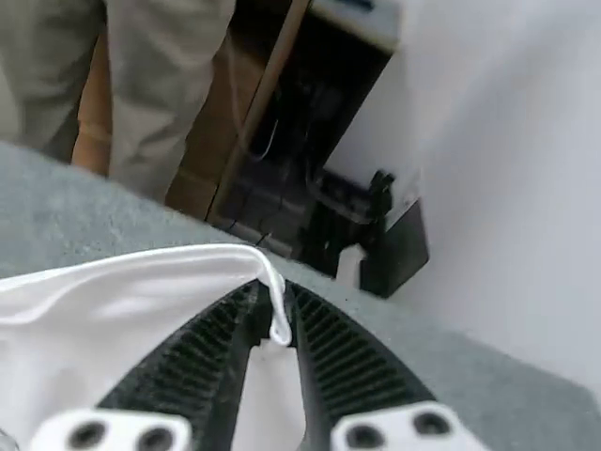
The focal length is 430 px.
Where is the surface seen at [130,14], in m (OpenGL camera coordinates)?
(-0.227, 0.282, -0.591)

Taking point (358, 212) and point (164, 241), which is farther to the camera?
point (358, 212)

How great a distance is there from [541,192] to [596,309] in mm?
228

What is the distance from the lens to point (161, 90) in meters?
0.677

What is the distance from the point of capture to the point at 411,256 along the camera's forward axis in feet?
3.297

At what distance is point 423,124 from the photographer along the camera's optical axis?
1163 mm

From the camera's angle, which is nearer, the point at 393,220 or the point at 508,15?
the point at 508,15

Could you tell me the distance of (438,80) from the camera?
1.090 meters

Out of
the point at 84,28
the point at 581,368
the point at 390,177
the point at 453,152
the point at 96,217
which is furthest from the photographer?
the point at 390,177

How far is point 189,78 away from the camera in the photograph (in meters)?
0.676

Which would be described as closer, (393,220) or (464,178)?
(464,178)

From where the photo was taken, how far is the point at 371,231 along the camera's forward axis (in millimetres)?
1212

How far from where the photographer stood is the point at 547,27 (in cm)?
84.8

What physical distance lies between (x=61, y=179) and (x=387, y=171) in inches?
40.32

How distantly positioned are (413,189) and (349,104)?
11.67 inches

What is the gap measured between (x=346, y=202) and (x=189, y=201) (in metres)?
0.502

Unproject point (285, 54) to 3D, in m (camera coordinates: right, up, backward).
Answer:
(-0.019, 0.318, -0.829)

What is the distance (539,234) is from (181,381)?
0.714 meters

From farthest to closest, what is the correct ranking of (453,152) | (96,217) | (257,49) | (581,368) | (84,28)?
(453,152) > (257,49) > (84,28) > (581,368) > (96,217)

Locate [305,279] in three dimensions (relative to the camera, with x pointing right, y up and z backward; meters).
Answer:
(0.011, -0.061, -0.431)

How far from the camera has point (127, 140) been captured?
74.3cm

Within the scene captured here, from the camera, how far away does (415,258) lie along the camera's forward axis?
98.3 centimetres

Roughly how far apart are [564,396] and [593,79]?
1.709ft
